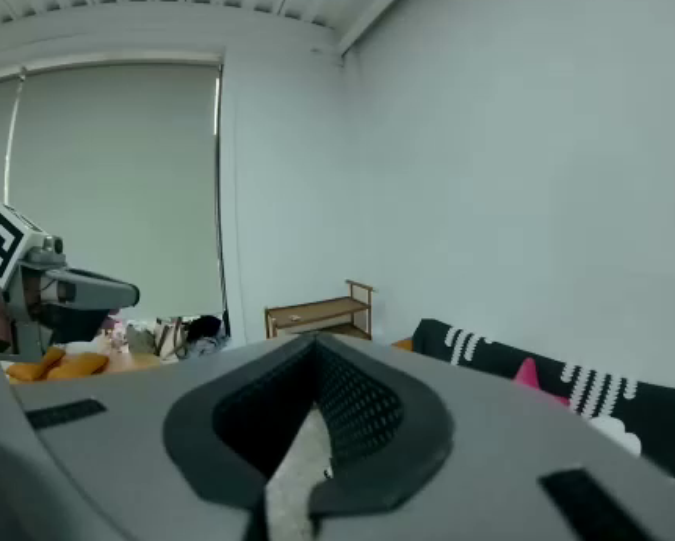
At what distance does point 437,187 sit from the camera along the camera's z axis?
4.070ft

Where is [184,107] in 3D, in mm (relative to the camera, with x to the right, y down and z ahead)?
(-1132, -1149, 1257)

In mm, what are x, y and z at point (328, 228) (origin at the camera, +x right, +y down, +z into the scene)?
(-71, -321, 1790)

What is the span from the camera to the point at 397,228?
158.4 cm

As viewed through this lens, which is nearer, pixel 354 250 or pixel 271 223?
pixel 271 223

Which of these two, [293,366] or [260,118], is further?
[260,118]

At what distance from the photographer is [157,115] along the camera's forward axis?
118.7 cm

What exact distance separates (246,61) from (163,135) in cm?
85.6

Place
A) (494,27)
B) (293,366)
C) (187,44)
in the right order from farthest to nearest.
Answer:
(187,44) → (494,27) → (293,366)

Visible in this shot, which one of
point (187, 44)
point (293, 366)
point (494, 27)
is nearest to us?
point (293, 366)

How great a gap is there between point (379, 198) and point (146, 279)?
178.6 cm

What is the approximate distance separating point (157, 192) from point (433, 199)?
5.946 ft

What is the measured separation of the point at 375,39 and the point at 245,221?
181.9 centimetres

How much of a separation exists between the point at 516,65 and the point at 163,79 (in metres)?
2.27

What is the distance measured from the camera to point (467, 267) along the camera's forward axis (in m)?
1.17

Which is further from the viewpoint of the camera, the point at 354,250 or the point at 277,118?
the point at 354,250

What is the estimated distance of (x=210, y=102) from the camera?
1.33m

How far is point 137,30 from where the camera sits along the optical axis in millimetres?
815

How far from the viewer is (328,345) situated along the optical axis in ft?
0.34

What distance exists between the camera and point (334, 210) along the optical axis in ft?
5.88

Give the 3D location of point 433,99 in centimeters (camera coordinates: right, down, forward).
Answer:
(58.8, -96.9, 111.3)

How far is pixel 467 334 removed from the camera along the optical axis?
3.906 ft

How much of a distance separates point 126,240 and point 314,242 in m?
1.36
